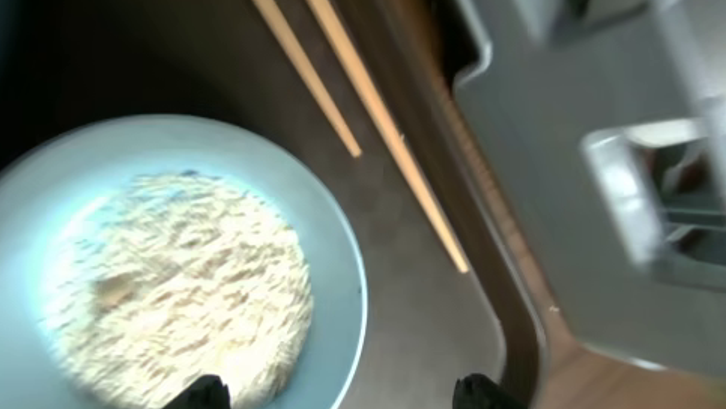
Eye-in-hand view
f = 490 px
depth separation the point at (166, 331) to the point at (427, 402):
5.4 cm
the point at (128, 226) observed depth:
16.4 cm
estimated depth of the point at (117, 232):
16.3 cm
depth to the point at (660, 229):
18.1 cm
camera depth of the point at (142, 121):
15.3 cm
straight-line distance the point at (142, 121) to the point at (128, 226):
3.7 cm
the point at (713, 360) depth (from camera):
18.3 cm
